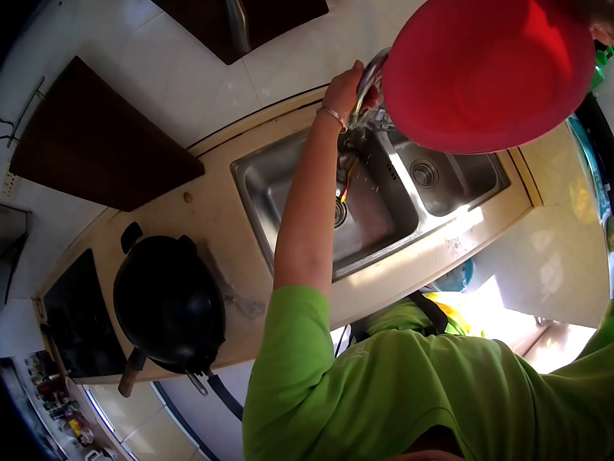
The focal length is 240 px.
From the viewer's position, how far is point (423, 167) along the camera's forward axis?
0.737 m

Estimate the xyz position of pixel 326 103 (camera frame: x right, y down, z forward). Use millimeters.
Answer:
(25, -182, 306)

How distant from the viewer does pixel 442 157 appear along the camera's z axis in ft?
2.209

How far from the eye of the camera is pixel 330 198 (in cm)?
31.6

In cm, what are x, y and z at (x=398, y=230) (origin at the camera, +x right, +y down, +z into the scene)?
(28.5, 0.0, 70.3)

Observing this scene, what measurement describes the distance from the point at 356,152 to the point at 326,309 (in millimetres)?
598

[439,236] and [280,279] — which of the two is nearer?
[280,279]

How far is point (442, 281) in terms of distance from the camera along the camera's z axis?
0.968 meters

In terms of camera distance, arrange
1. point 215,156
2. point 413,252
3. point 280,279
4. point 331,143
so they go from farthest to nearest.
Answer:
1. point 215,156
2. point 413,252
3. point 331,143
4. point 280,279

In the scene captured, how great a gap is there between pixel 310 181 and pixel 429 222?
37.7 cm

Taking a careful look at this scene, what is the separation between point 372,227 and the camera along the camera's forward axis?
2.355 ft

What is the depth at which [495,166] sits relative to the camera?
0.510m

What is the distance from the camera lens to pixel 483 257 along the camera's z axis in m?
0.896

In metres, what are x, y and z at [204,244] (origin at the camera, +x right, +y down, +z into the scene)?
(-0.250, 0.036, 0.539)

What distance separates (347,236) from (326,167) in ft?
1.485

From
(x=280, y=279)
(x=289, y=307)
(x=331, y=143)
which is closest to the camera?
(x=289, y=307)

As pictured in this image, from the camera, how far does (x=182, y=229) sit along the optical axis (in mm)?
556

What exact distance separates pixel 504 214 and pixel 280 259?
2.036ft

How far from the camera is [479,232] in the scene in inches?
19.37

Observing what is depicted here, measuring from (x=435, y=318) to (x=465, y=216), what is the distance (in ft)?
0.974

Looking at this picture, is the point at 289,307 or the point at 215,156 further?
the point at 215,156

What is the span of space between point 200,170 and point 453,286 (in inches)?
44.24
